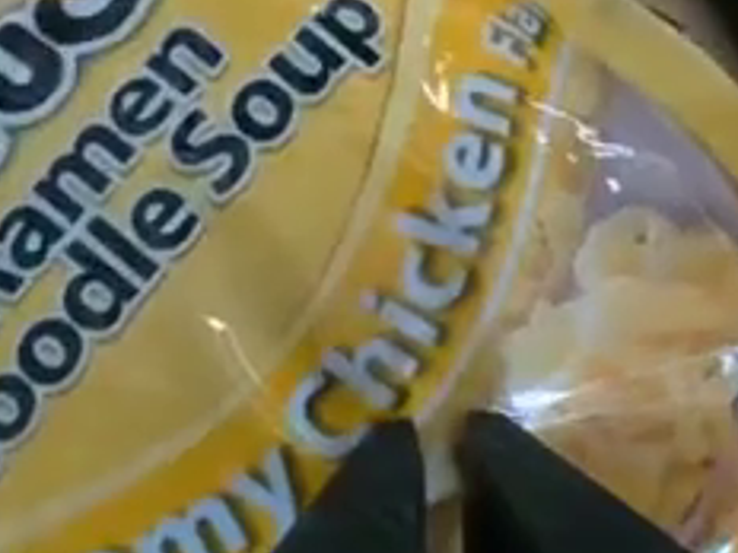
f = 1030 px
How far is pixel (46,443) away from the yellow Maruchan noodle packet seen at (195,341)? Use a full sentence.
The distance separating pixel (46,443) and the yellow Maruchan noodle packet seen at (195,341) is roughly 1.7 centimeters.
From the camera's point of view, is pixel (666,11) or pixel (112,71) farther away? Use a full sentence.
Of pixel (112,71) and pixel (666,11), the one sitting further away is pixel (666,11).
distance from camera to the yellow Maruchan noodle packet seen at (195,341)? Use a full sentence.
The camera sees the yellow Maruchan noodle packet seen at (195,341) at a depth of 9.9 centimeters.
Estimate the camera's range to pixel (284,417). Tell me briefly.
The camera is separated from pixel (284,417) by 9.9 centimeters.
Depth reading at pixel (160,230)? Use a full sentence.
The estimated depth of pixel (160,230) from the camera is 10.0 centimeters.
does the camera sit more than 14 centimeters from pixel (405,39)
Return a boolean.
False
